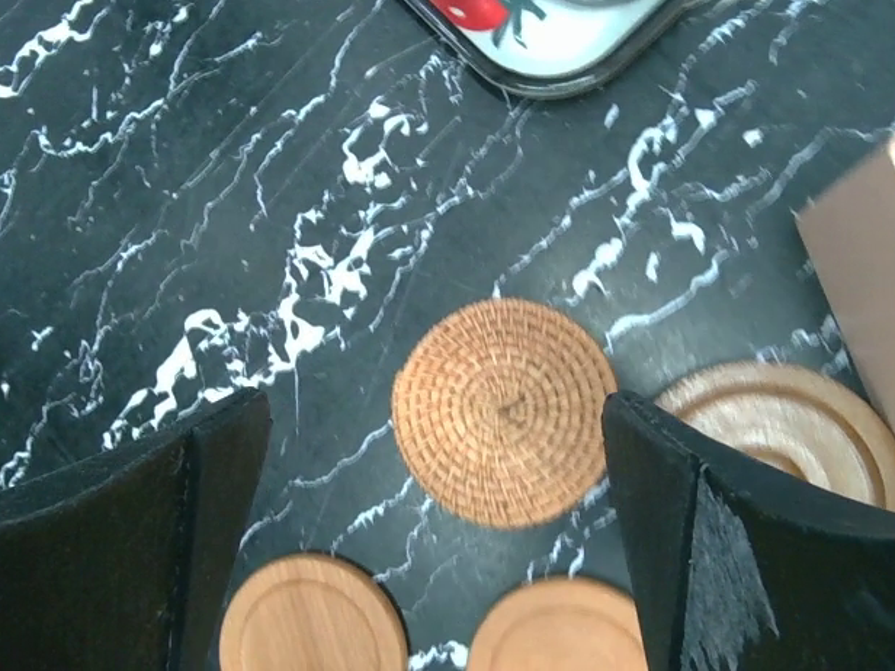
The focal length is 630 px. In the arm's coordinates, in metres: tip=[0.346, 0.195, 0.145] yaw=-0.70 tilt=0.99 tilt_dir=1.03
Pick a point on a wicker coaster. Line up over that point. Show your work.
Wicker coaster: pixel (503, 381)
Going straight down, the gripper lands at: (511, 397)
Gap right in the image ≈ -0.004 m
Gap up in the image ≈ 0.007 m
Image right, in the arm's axes = (cos(yaw), sin(yaw)) = (cos(-0.70), sin(-0.70)) = (0.765, -0.644)
Image up, in the arm's axes = (-sin(yaw), cos(yaw)) = (0.644, 0.765)
Move = gap right × image right + gap up × image up = -0.004 × (0.765, -0.644) + 0.007 × (0.644, 0.765) = (0.001, 0.008) m
Target = tip + move = (0.346, 0.195) + (0.001, 0.008) = (0.347, 0.203) m
Length of the move = √(0.001² + 0.008²) = 0.008 m
Lined up already (within 0.02 m)? 0.008 < 0.02, so yes
